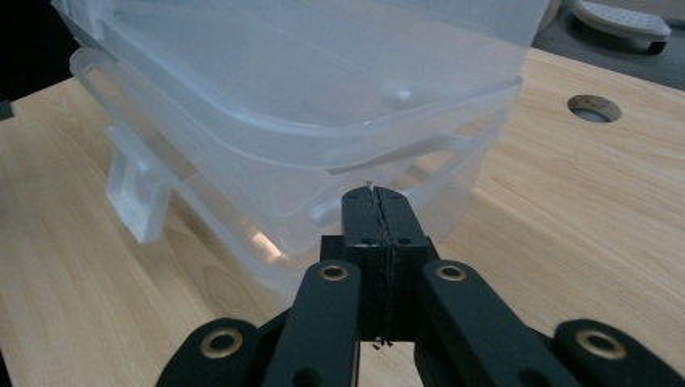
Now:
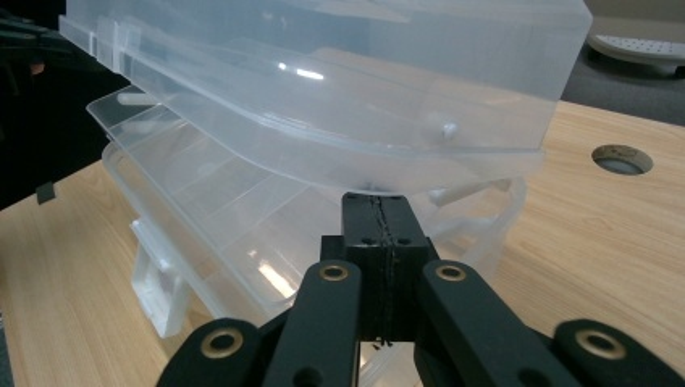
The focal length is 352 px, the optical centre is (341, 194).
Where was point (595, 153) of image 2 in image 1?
[570, 102]
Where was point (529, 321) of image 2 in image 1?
[495, 244]
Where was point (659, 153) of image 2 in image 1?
[629, 105]
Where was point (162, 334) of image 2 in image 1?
[141, 241]
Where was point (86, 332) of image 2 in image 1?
[57, 246]
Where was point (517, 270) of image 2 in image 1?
[489, 201]
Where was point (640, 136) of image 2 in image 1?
[613, 88]
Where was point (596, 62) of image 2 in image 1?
[578, 31]
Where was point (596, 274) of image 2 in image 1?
[559, 207]
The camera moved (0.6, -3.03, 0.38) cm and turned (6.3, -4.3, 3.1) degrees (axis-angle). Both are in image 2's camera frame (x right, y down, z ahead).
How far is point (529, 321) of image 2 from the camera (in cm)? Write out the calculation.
Same point in image 1: (495, 244)
Lens distortion: small
Without the rotation = (495, 244) rotated by (-6.3, 4.3, -3.1) degrees = (535, 277)
Disparity in y = 277 − 321 = -44 px
Pixels from centre = 277 − 194 = 83 px
Depth = (focal length × move down − pixels from centre × move ahead) / disparity = (352 × (-3.03) − 83 × 0.38) / (-44) = (-1066.56 − 31.54) / (-44) = -1098.1 / (-44) = 25.0 cm
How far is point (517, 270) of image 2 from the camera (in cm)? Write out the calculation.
Same point in image 1: (489, 201)
Lens distortion: small
Without the rotation = (489, 201) rotated by (-6.3, 4.3, -3.1) degrees = (524, 232)
Disparity in y = 232 − 270 = -38 px
Pixels from centre = 232 − 194 = 38 px
Depth = (focal length × move down − pixels from centre × move ahead) / disparity = (352 × (-3.03) − 38 × 0.38) / (-38) = (-1066.56 − 14.44) / (-38) = -1081 / (-38) = 28.4 cm
